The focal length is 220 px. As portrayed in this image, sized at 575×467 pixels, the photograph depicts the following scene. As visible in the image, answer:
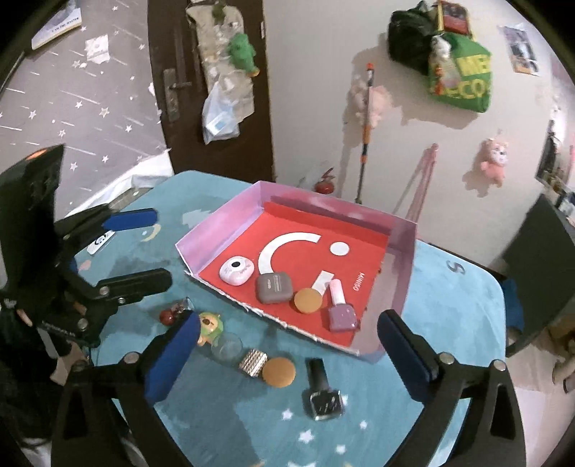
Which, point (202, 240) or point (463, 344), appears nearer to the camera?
point (463, 344)

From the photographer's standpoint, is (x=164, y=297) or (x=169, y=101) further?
(x=169, y=101)

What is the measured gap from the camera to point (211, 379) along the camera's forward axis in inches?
9.16

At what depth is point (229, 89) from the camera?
893mm

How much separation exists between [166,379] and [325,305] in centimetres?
25.6

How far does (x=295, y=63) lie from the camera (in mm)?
1000

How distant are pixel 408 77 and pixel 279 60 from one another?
0.799 meters

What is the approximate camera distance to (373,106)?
35.50 inches

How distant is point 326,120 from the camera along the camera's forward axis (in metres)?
1.172

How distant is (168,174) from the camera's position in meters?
0.794

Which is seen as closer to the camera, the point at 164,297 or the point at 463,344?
the point at 463,344

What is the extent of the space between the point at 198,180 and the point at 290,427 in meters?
0.653

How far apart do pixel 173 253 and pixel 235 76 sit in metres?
1.045

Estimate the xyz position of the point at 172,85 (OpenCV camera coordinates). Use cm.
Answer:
(-50.1, -70.8, 65.9)

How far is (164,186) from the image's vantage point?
625mm

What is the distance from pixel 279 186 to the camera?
42.1 cm

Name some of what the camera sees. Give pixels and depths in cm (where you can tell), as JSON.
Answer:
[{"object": "white earbud case", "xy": [236, 271], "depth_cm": 31.9}, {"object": "clear round lid", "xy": [226, 347]}, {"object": "dark nail polish bottle", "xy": [322, 390], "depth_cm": 20.5}, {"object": "white remote", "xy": [101, 243], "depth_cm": 41.6}, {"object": "brown case", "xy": [274, 287], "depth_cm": 30.6}, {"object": "orange disc", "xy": [279, 372], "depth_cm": 22.6}]

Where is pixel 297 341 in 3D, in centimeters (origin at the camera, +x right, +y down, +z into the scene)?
(1.2, 11.9, 26.8)
